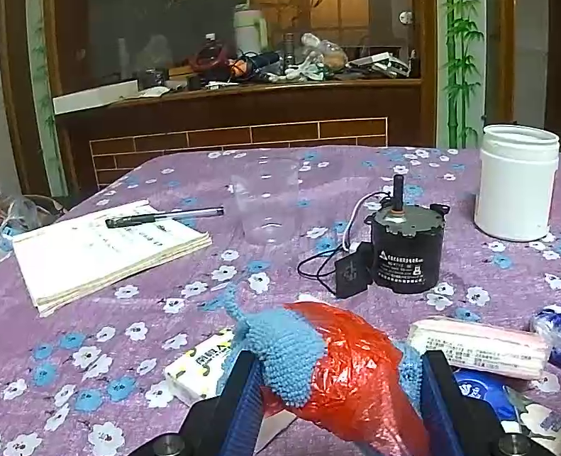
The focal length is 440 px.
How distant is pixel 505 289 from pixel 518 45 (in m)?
4.79

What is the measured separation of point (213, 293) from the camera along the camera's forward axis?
13.61 inches

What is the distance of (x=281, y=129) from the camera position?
126.9 cm

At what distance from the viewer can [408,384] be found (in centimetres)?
10.4

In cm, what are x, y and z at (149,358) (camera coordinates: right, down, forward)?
(-9.2, 8.7, 28.2)

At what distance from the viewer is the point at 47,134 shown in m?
1.53

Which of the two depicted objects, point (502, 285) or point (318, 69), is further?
point (318, 69)

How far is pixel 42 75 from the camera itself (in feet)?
4.70

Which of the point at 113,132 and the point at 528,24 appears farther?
the point at 528,24

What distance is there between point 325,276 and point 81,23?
1528 millimetres

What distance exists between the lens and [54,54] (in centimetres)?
129.9

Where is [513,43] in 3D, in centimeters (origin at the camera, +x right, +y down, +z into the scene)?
(68.7, -57.5, 110.8)

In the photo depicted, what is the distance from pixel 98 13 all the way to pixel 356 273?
1561mm

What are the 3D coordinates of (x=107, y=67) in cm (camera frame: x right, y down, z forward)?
(-66.4, -60.0, 148.4)

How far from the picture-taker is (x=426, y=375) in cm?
10.1

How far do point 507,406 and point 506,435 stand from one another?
13.0cm

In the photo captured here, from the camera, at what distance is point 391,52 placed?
4.123ft

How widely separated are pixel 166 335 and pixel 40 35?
5.148 feet

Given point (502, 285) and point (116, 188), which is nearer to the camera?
point (502, 285)

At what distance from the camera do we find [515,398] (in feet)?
0.60

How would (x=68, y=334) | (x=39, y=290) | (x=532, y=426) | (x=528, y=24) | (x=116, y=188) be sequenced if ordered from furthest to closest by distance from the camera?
(x=528, y=24) → (x=116, y=188) → (x=39, y=290) → (x=68, y=334) → (x=532, y=426)

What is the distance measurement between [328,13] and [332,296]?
1213 millimetres

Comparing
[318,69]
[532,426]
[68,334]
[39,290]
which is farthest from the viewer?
[318,69]
